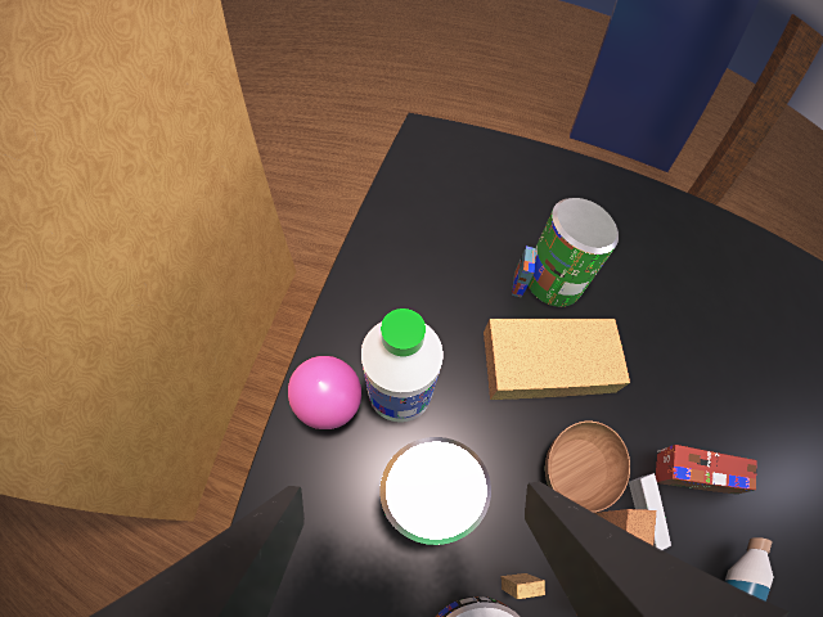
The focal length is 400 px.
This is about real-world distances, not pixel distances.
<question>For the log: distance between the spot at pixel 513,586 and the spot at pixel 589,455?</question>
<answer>15.3 cm</answer>
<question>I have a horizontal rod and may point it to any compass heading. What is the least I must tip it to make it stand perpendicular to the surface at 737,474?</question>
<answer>90 degrees</answer>
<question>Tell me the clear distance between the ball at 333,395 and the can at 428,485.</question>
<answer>5.7 cm</answer>
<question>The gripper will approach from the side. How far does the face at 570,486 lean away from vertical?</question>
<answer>90 degrees</answer>
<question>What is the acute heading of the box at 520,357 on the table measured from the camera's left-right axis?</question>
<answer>1 degree</answer>
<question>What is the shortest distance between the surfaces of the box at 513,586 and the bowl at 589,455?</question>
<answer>6.9 cm</answer>
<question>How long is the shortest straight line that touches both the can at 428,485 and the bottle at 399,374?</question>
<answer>3.7 cm</answer>
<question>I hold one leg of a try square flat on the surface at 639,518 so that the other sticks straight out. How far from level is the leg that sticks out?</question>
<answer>90 degrees</answer>
